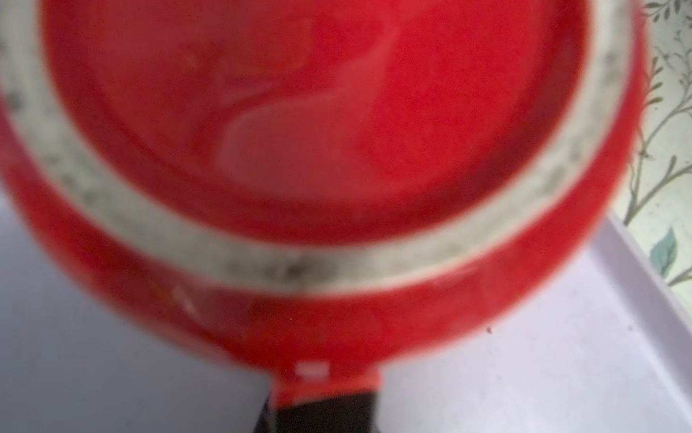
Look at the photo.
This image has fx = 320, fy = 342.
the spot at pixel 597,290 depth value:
12 cm.
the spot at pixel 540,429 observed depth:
11 cm.
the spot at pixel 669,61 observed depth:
15 cm.
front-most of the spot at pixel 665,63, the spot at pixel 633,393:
The spot at pixel 633,393.
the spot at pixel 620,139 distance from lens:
14 cm.
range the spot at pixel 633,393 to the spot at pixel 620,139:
9 cm.
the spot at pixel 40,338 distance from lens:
10 cm.
